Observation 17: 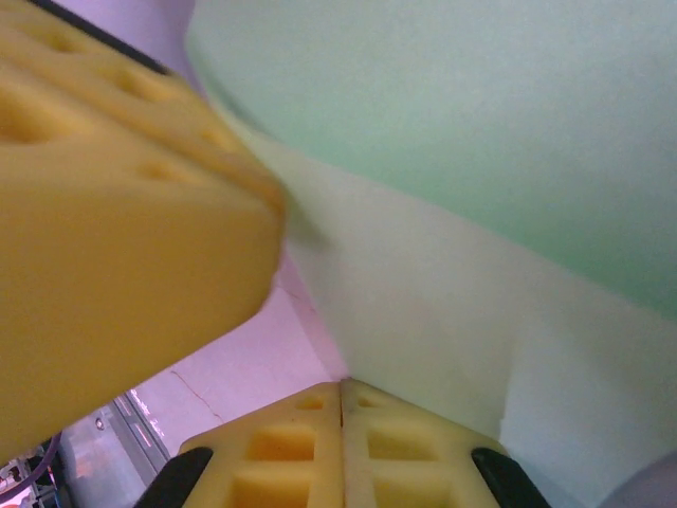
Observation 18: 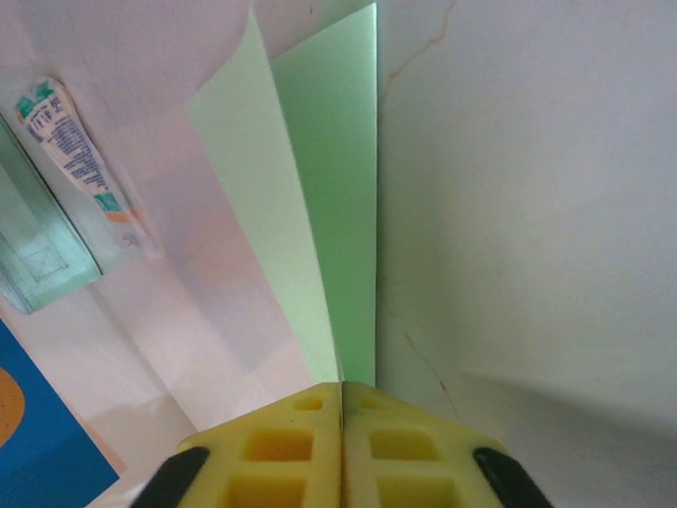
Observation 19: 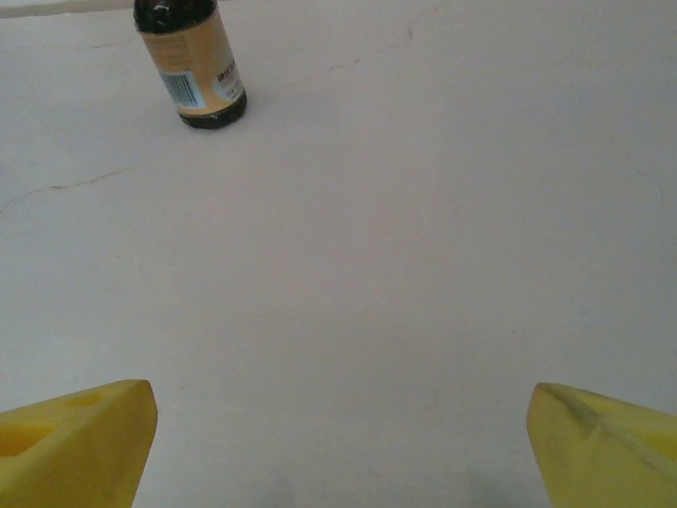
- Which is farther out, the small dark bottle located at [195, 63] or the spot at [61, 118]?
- The spot at [61, 118]
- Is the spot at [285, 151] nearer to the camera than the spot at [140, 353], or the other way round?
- The spot at [140, 353]
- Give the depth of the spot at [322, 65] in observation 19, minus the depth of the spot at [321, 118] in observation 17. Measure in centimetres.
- 20.3 cm
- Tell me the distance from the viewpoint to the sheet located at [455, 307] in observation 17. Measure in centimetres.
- 6.8 cm
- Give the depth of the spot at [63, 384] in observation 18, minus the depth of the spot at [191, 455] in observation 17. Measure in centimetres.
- 57.7 cm
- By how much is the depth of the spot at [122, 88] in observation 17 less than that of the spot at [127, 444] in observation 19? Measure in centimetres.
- 2.2 cm
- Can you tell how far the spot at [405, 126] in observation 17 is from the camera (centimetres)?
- 6.6 cm
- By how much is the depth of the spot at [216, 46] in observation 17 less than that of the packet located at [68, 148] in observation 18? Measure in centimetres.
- 15.5 cm
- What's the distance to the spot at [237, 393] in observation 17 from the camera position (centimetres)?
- 13.6 cm
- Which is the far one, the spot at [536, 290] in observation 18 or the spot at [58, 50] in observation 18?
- The spot at [58, 50] in observation 18
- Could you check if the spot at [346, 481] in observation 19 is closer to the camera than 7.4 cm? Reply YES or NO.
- NO
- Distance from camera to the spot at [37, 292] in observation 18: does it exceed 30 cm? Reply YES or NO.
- YES
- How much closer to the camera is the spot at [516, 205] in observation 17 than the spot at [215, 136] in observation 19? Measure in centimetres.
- 19.5 cm
